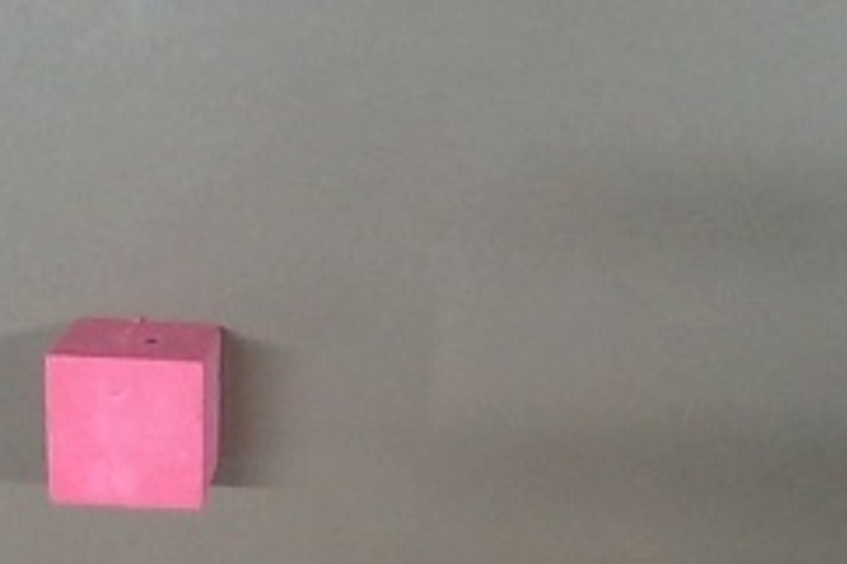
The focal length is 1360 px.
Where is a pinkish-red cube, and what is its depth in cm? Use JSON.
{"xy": [127, 383], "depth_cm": 50.7}
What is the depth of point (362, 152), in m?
0.536
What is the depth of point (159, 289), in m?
0.556
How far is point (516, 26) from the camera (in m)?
0.519
